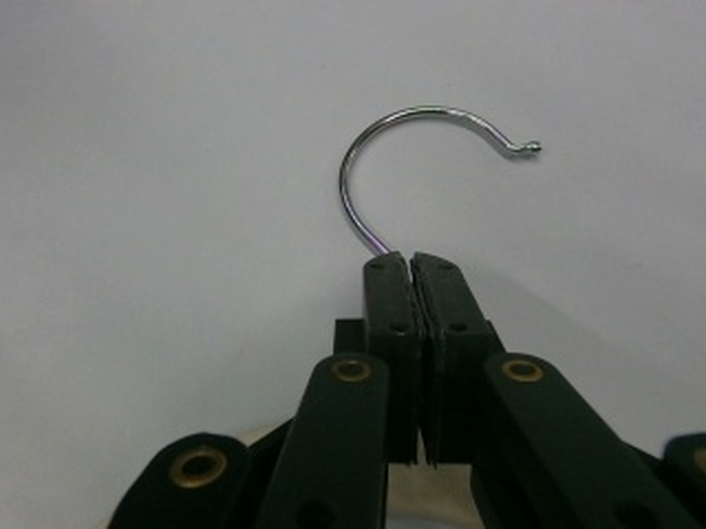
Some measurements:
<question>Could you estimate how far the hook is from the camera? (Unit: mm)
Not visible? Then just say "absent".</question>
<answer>133</answer>
